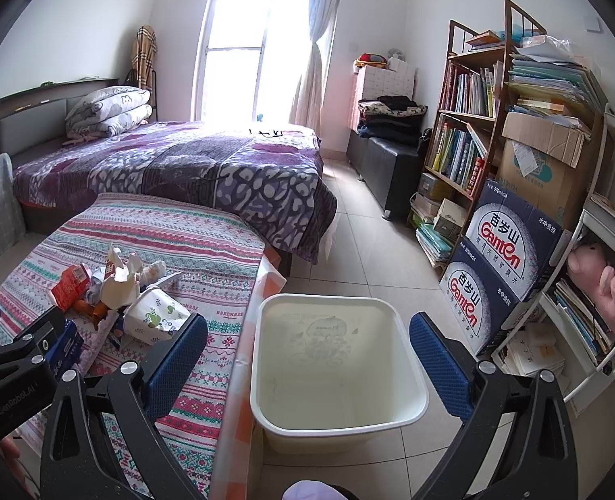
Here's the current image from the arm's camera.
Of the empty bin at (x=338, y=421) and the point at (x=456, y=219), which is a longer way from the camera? point at (x=456, y=219)
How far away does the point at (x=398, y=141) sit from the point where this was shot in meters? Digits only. 1.64
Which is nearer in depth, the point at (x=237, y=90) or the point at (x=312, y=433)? point at (x=312, y=433)
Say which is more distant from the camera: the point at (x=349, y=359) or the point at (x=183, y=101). point at (x=183, y=101)
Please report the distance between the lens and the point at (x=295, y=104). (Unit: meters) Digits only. 2.21
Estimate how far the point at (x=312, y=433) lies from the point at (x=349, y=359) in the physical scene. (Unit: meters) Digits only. 0.28
